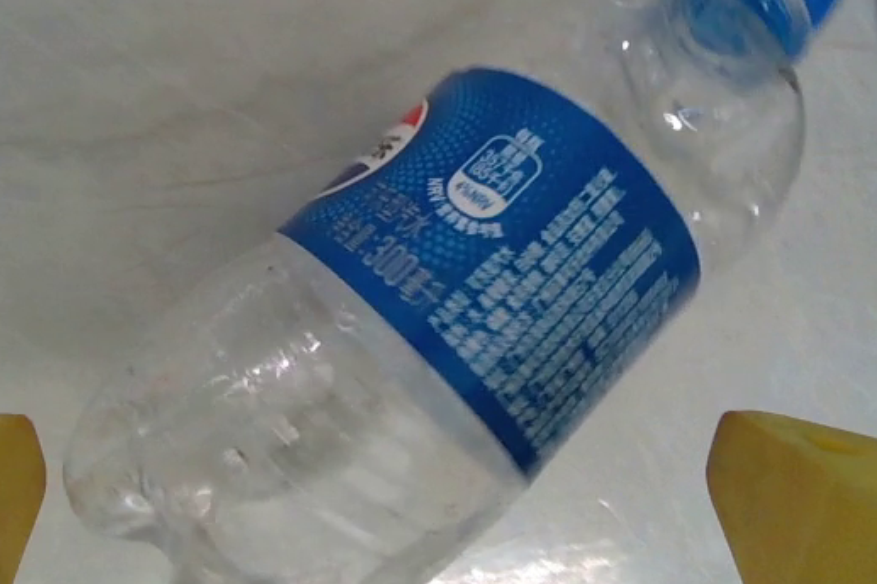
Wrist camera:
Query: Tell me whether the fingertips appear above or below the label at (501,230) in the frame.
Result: below
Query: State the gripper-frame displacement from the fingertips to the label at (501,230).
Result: 0.7 inches to the right, then 1.1 inches up, then 0.5 inches forward
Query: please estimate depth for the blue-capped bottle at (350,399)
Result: ~3.5 inches
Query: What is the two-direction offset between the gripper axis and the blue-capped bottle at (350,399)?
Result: 0.1 inches to the left, then 0.4 inches up
